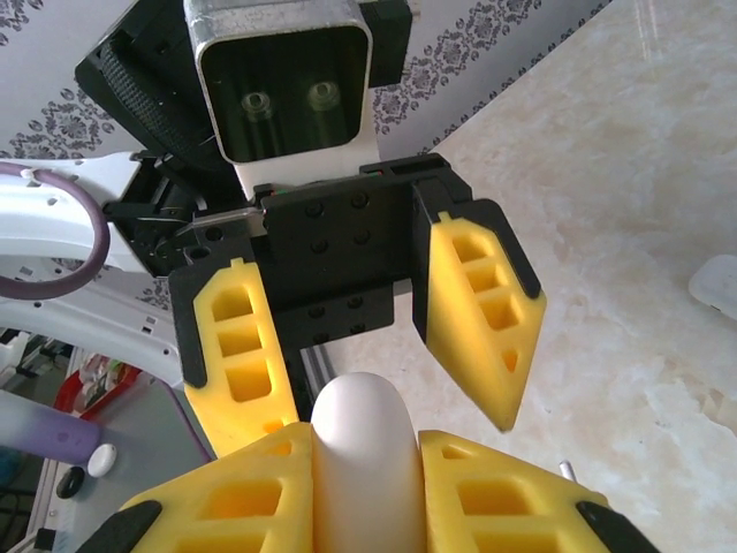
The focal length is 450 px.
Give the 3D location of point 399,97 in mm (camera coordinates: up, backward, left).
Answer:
(289, -710, -48)

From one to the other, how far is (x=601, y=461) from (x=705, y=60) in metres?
0.463

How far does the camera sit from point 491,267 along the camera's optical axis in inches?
5.40

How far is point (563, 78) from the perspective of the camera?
0.624 m

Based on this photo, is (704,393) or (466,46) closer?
(704,393)

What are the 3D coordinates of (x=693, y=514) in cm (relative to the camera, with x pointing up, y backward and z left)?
(-15.7, -30.2, -21.9)

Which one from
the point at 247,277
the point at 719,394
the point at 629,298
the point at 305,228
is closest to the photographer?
the point at 247,277

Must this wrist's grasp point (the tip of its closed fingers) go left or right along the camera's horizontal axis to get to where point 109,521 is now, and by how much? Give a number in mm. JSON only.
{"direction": "left", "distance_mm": 35}

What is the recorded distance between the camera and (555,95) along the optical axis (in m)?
0.615

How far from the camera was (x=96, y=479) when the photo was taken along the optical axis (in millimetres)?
712

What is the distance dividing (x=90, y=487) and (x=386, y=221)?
2.574 feet

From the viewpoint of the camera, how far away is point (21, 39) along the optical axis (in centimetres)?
51.5

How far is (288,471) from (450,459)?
0.089ft

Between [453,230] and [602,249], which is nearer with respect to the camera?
[453,230]

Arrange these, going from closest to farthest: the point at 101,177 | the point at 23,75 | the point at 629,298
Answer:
the point at 101,177
the point at 629,298
the point at 23,75

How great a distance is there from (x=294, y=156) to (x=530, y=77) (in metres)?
0.636

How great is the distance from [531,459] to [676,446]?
0.347ft

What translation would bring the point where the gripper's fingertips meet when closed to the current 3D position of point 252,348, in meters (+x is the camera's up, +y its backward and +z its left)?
(0.017, -0.033, 0.033)

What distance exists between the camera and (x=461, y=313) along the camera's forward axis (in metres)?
0.133

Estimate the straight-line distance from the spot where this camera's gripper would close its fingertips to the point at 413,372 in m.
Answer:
0.408

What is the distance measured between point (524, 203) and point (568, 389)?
0.779 ft

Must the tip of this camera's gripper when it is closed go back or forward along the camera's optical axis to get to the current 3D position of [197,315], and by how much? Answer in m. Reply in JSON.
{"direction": "forward", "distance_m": 0.031}

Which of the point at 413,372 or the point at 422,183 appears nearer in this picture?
the point at 422,183

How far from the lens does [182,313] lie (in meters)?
0.125

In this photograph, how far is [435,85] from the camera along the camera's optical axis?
71.8 centimetres

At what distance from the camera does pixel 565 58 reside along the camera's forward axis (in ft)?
2.120

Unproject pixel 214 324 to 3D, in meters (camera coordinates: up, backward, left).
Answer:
(-0.012, -0.123, 0.042)
